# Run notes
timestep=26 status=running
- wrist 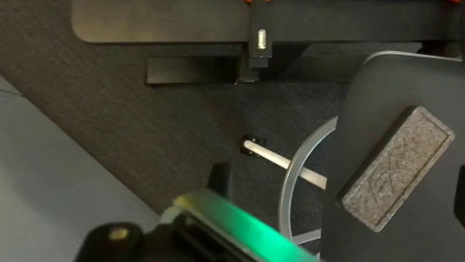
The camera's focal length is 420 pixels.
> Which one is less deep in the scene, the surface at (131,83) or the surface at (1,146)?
The surface at (1,146) is nearer the lens.
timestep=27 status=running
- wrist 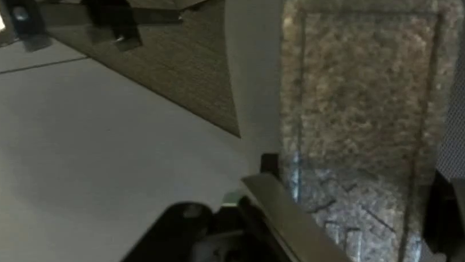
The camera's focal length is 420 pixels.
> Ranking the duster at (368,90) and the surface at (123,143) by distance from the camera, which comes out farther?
The surface at (123,143), I'd say.
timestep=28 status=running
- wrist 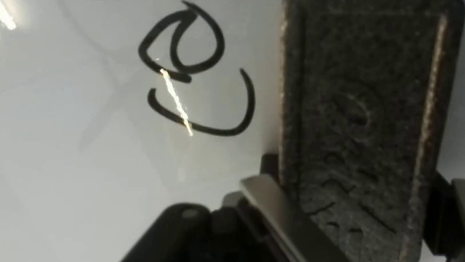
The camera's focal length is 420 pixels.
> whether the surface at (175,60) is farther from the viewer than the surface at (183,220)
Yes.
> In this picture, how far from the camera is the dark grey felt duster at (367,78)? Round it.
Approximately 0.12 meters.
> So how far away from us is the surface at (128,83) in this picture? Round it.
Looks like 0.16 meters.
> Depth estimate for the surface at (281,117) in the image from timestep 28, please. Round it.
0.13 meters.
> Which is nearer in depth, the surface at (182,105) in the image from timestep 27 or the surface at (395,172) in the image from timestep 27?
The surface at (395,172) in the image from timestep 27 is closer to the camera.
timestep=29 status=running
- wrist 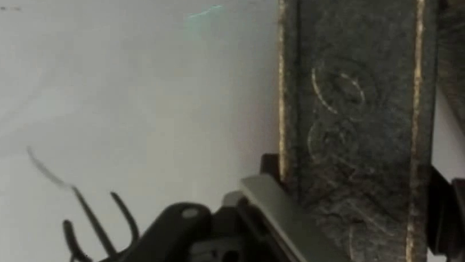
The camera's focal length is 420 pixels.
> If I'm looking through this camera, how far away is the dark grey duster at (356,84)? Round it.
Looks like 0.13 meters.
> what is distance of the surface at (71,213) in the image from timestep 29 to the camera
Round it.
About 0.17 meters from the camera.
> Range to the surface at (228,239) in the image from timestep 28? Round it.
Depth: 0.11 meters.
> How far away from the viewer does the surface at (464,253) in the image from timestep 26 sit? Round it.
Looks like 0.43 meters.
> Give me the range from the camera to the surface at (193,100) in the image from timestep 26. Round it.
Maybe 1.16 meters.
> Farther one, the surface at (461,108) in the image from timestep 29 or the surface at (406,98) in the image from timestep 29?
The surface at (461,108) in the image from timestep 29 is more distant.
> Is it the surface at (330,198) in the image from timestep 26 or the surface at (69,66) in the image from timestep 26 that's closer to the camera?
It's the surface at (330,198) in the image from timestep 26.
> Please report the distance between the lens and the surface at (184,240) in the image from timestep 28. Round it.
The depth is 0.10 meters.
